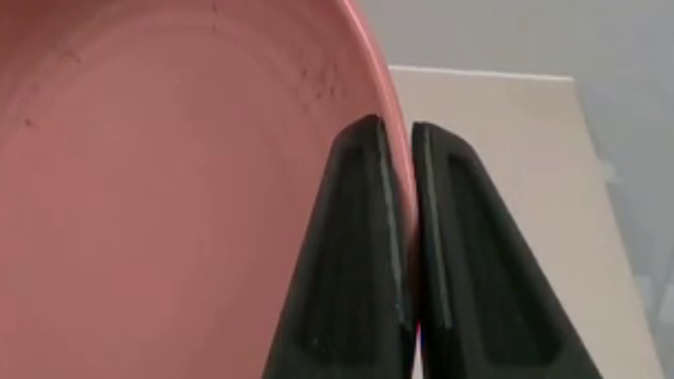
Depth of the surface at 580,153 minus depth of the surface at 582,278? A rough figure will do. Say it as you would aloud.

Six inches

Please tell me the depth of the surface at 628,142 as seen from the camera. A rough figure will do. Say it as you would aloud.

Thirty-four inches

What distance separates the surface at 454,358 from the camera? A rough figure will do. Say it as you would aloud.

Three inches

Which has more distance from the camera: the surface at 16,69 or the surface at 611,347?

The surface at 611,347

